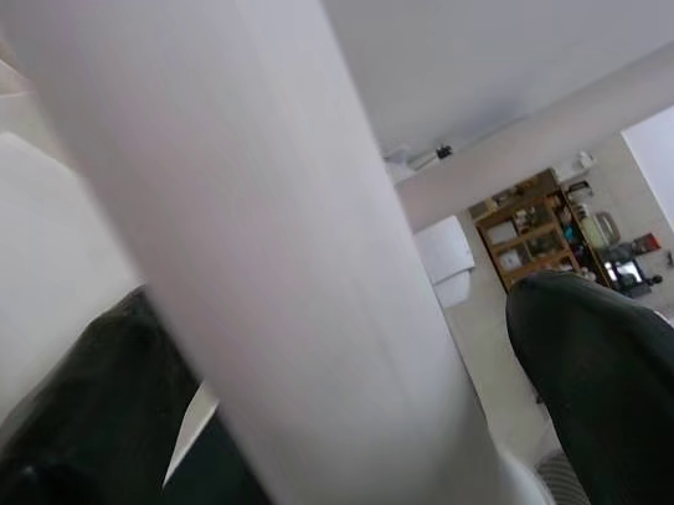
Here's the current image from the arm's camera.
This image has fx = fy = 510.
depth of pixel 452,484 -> Roughly 7.0 cm
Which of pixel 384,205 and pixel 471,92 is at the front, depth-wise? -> Pixel 384,205
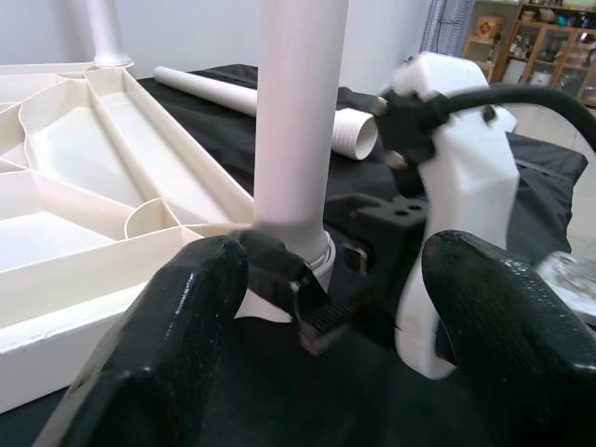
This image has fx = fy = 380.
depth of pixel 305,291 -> Roughly 14.5 cm
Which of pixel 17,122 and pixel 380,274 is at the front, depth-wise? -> Pixel 380,274
